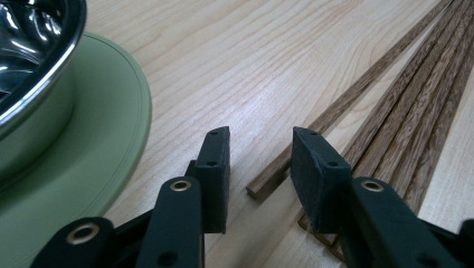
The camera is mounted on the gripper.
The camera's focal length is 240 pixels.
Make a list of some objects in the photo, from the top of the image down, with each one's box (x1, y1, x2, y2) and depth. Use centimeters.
- shiny metal bowl: [0, 0, 86, 181]; 11.5 cm
- brown wooden stick: [246, 0, 452, 199]; 11.1 cm
- brown wooden stick: [372, 3, 474, 182]; 14.5 cm
- brown wooden stick: [345, 16, 462, 176]; 11.9 cm
- brown wooden stick: [390, 20, 474, 197]; 11.0 cm
- green round placemat: [0, 34, 151, 267]; 11.5 cm
- brown wooden stick: [405, 44, 474, 213]; 10.7 cm
- brown wooden stick: [330, 237, 345, 262]; 9.3 cm

